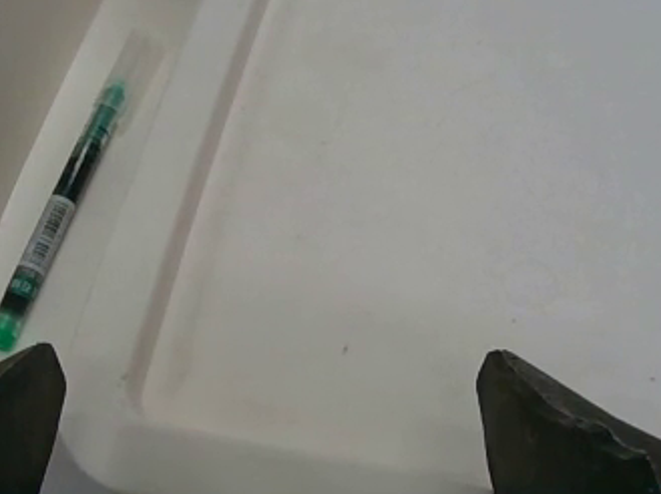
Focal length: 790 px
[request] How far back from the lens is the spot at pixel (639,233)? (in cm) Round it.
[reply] 19 centimeters.
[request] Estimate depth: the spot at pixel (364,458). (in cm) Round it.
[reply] 16 centimeters.
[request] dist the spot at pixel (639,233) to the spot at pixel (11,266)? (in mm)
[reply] 213 millimeters.
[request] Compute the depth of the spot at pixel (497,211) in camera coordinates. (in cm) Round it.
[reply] 19 centimeters.
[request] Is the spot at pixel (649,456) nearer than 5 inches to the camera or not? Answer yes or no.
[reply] Yes.
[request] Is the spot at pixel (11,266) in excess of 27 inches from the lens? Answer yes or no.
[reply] No.
